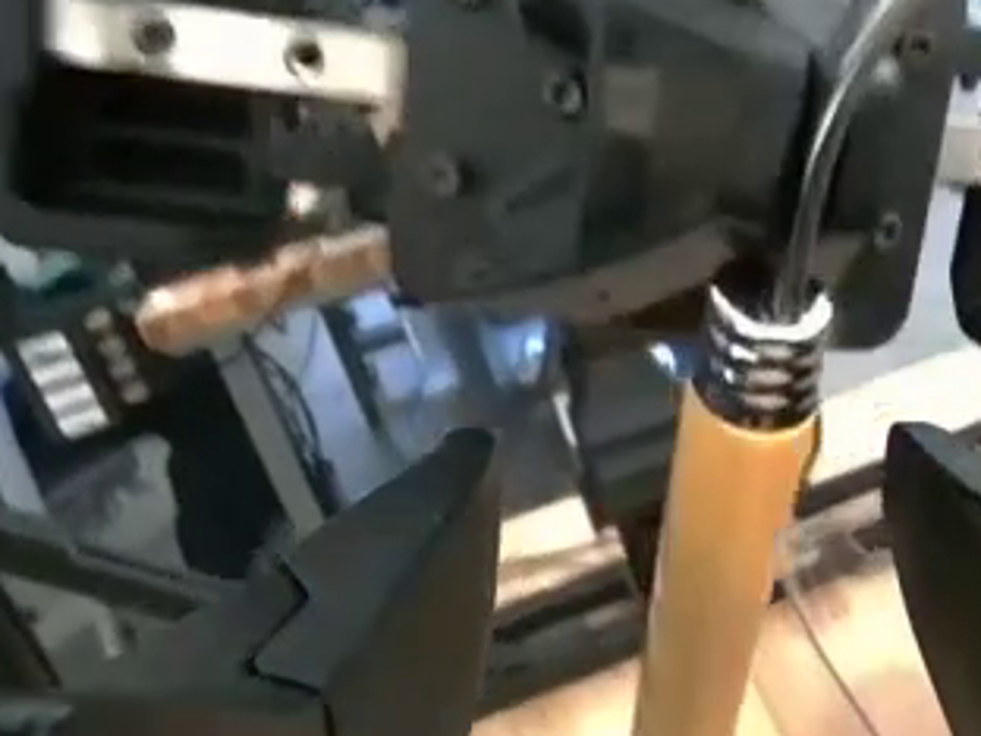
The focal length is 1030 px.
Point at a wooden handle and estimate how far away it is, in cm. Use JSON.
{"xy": [737, 467], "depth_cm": 8.7}
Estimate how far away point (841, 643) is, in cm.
58.7
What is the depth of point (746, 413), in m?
0.085
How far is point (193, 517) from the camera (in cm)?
173.6
